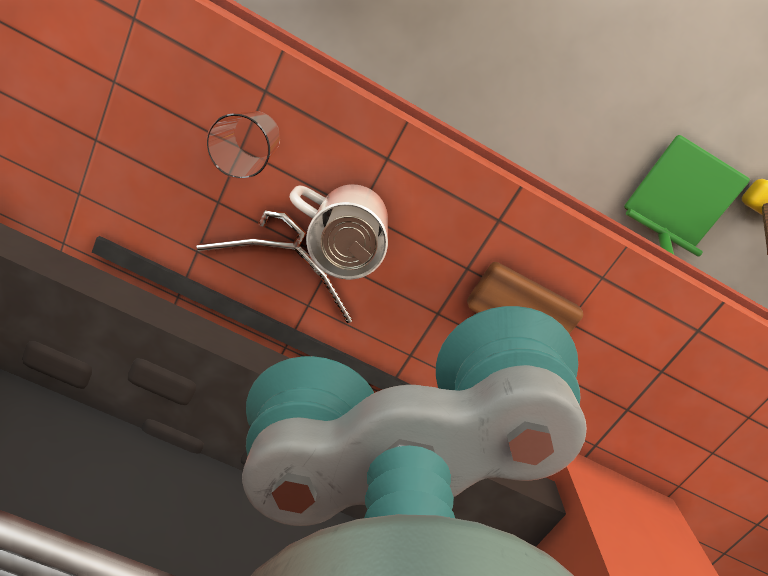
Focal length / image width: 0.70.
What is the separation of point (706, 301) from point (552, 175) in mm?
881

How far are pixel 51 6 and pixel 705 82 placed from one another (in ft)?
4.850

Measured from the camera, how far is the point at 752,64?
140.8cm

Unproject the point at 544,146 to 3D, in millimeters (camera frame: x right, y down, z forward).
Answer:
(442, -389, 1506)

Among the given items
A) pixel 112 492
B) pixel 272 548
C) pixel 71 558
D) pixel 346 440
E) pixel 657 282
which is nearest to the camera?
pixel 346 440

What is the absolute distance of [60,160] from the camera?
26.48 inches

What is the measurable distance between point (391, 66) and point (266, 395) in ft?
4.725

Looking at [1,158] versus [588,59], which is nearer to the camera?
[1,158]

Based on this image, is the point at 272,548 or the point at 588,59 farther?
the point at 588,59

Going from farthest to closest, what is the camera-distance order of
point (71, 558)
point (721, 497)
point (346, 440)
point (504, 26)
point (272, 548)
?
point (504, 26) > point (721, 497) > point (272, 548) > point (71, 558) > point (346, 440)

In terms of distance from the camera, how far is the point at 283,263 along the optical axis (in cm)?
72.0

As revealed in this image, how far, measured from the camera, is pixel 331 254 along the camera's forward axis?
23.55 inches

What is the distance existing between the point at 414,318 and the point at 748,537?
2.221ft

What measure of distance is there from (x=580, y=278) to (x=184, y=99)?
1.765 feet

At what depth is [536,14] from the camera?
54.16 inches

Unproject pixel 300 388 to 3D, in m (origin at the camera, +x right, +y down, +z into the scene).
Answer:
(-0.019, 0.023, 0.123)

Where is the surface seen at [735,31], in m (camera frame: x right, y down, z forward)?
(0.885, -0.646, 1.378)

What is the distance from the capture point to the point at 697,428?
2.648 ft

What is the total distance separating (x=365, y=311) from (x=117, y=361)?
31.3cm

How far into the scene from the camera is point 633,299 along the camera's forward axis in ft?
2.382

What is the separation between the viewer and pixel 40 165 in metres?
0.676

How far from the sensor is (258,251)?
71.4cm

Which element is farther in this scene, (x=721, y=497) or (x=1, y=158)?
(x=721, y=497)
